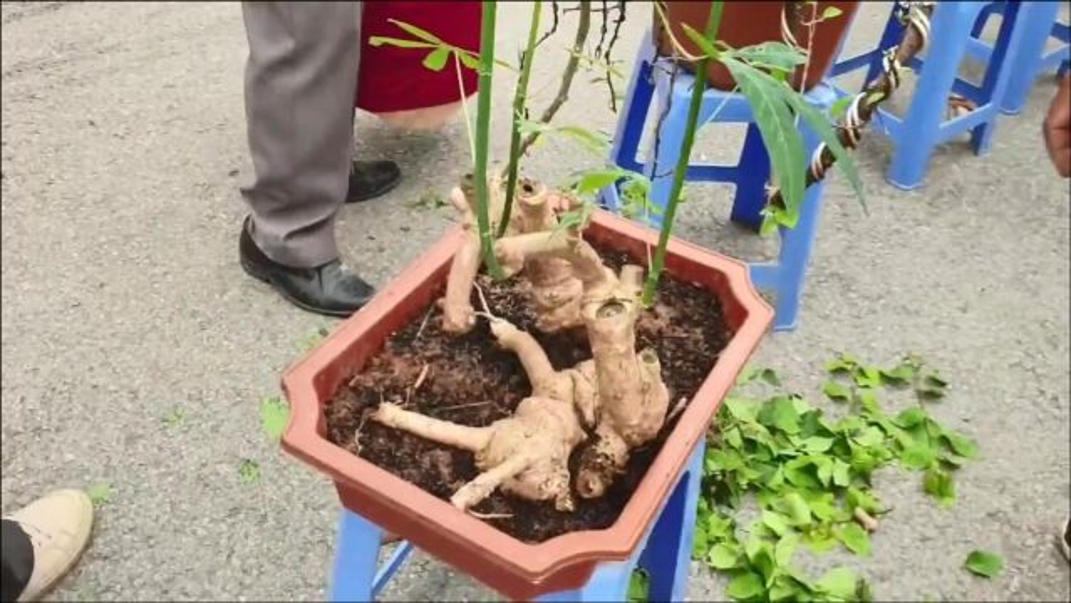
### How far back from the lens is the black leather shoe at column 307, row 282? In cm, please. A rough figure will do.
308

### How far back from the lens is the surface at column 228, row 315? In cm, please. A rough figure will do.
309

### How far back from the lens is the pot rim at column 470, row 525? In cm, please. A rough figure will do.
165

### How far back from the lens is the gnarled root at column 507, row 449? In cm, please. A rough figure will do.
175

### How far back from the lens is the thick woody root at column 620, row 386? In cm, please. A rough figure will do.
175

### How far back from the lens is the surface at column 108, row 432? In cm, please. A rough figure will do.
279

